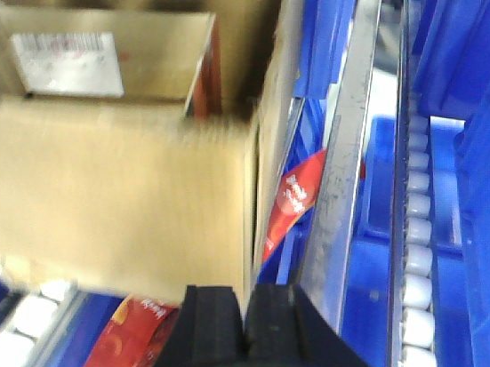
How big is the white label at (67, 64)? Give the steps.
Actual size: about 9.6 cm
Endpoints: (16, 64), (118, 64)
Size in pixels = 118 - 16 = 102 px
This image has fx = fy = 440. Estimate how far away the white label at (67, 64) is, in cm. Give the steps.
Distance = focal length * actual size / size in pixels = 440 * 9.6 / 102 = 41.4 cm
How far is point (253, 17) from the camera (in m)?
0.44
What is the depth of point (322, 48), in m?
0.52
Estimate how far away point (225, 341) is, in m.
0.09
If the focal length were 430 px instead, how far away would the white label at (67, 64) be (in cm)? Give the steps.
Distance = focal length * actual size / size in pixels = 430 * 9.6 / 102 = 40.5 cm
